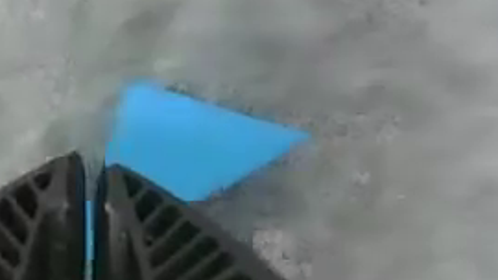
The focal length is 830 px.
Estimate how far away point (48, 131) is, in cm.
15.1
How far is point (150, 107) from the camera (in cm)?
14.8
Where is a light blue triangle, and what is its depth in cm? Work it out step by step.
Pixel: (189, 135)
Opposite edges: (112, 125), (257, 169)
Span in pixels = sqrt((257 - 112)^2 + (169 - 125)^2) = 152 px
True span ≈ 2.7 cm
Depth = focal length * true span / span in pixels = 830 * 2.7 / 152 = 14.7 cm
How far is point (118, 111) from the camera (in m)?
0.155
